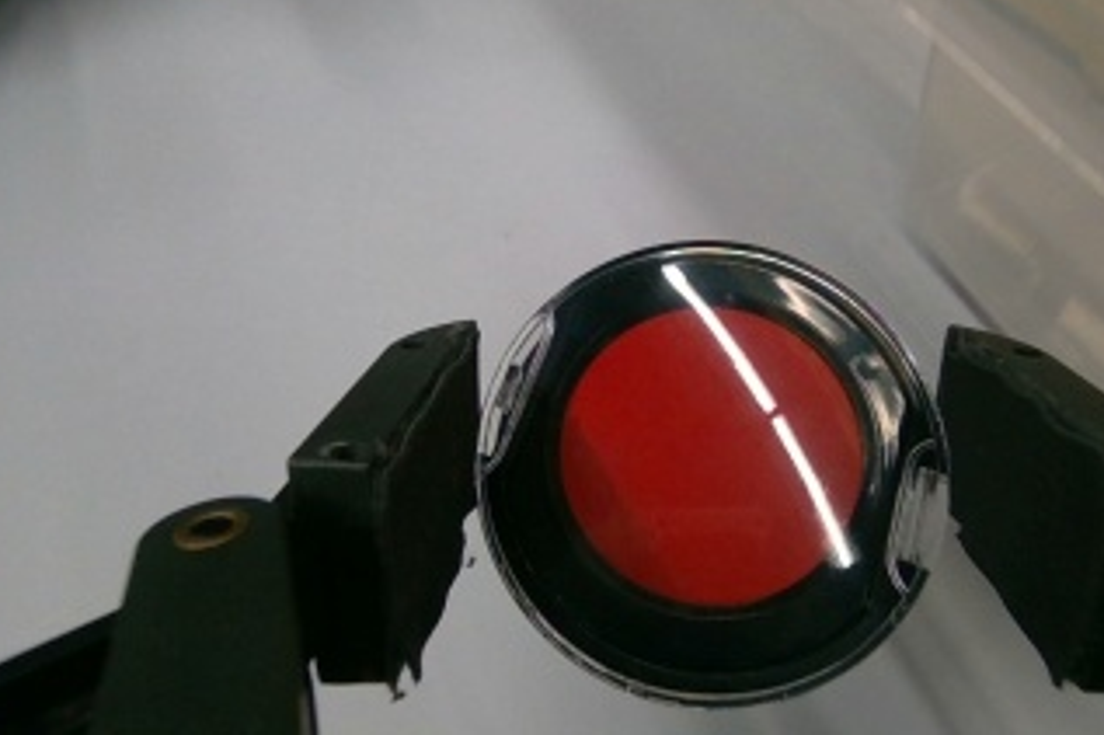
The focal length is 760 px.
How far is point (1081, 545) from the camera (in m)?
0.069
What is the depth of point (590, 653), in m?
0.080
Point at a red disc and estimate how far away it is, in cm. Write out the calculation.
Location: (712, 444)
Opposite edges: (562, 458), (861, 458)
Span in pixels = 861 - 562 = 299 px
True span ~ 3.4 cm
Depth = focal length * true span / span in pixels = 760 * 3.4 / 299 = 8.6 cm
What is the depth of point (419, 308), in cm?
21.3
